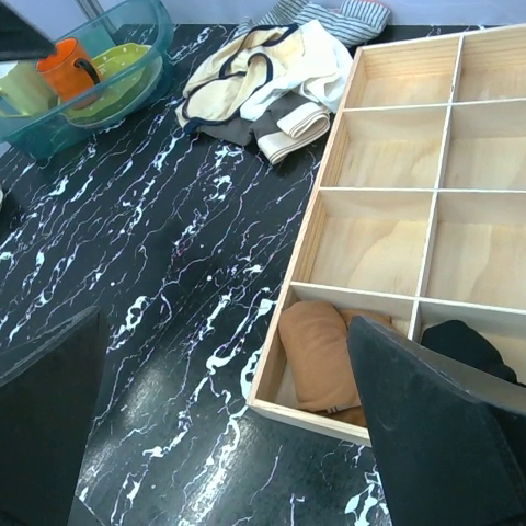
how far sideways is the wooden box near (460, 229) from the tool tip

22.1 centimeters right

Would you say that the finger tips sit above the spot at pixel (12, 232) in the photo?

no

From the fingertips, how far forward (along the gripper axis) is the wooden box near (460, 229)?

20.3 centimeters

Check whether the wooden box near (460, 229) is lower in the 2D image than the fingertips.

no

